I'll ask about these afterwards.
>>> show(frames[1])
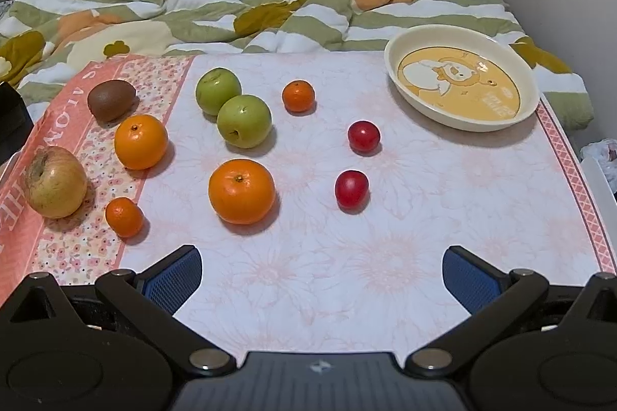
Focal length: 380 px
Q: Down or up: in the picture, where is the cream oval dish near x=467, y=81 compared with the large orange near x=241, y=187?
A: Up.
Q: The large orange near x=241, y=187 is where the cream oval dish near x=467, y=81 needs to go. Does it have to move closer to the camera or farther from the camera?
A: Closer.
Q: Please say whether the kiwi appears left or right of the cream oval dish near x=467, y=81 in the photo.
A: Left.
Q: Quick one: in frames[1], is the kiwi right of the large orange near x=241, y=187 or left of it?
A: Left.
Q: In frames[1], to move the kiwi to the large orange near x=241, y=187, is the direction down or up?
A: Down.
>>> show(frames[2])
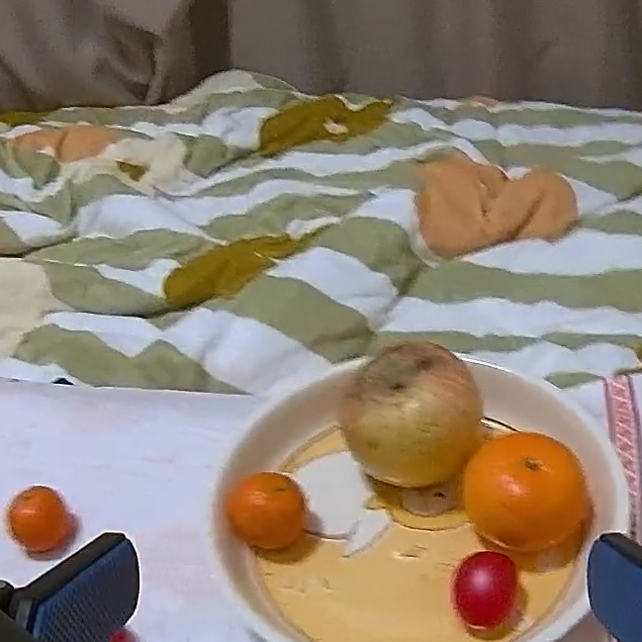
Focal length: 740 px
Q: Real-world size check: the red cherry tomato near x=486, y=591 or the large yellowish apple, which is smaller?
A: The red cherry tomato.
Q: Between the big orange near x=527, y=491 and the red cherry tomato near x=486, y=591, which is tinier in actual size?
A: The red cherry tomato.
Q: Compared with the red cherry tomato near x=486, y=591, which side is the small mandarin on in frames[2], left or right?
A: Left.
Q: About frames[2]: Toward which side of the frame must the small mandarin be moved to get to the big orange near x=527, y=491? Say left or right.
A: Right.
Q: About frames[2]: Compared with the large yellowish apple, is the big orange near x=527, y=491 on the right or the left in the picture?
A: Right.
